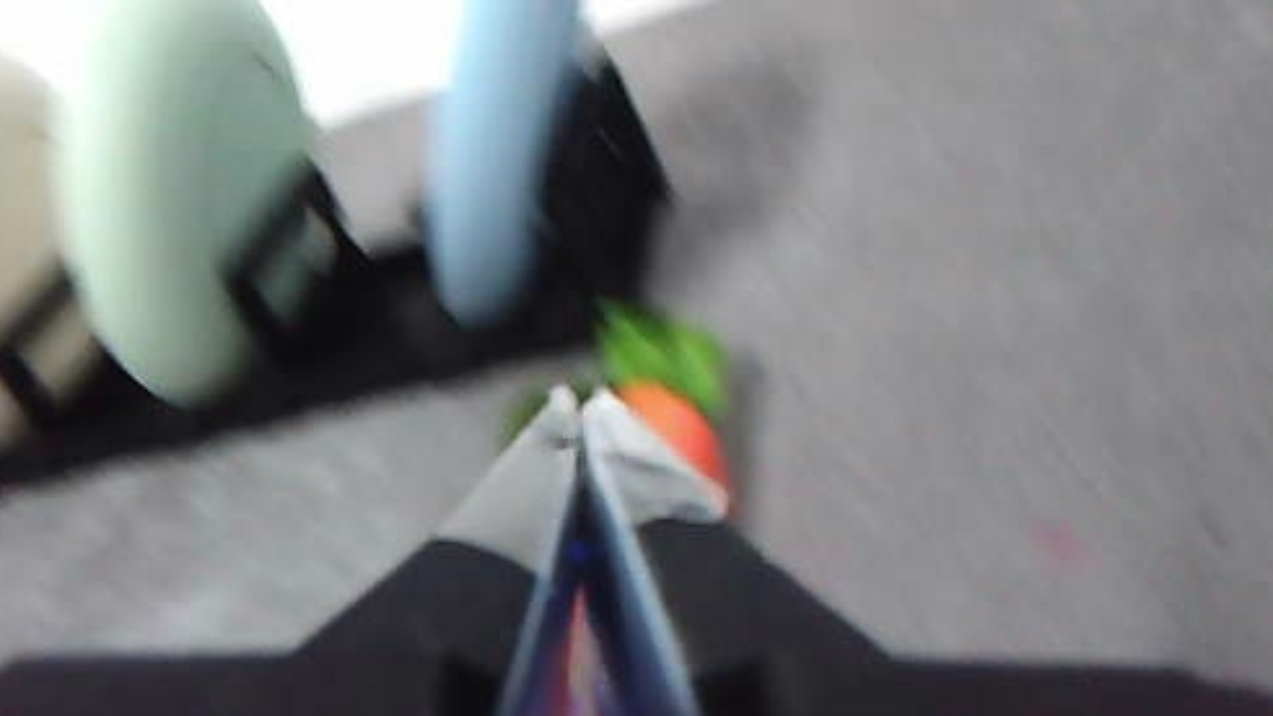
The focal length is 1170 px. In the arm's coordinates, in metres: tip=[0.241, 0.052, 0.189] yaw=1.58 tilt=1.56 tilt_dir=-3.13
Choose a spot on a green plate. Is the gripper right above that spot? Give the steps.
Green plate: at (180, 177)
Where the gripper would land: below the picture
Error right in the picture ≈ -0.171 m
Error up in the picture ≈ 0.306 m
Picture right, in the arm's axes = (cos(yaw), sin(yaw)) = (cos(1.58), sin(1.58)) = (-0.009, 1.000)
Picture up, in the arm's axes = (-sin(yaw), cos(yaw)) = (-1.000, -0.009)
Move = error right × picture right + error up × picture up = -0.171 × (-0.009, 1.000) + 0.306 × (-1.000, -0.009) = (-0.304, -0.174) m
Target = tip + move = (0.241, 0.052) + (-0.304, -0.174) = (-0.063, -0.122) m
Length of the move = √((-0.304)² + (-0.174)²) = 0.350 m
Lined up (within 0.02 m)? 0.350 ≥ 0.02, so no
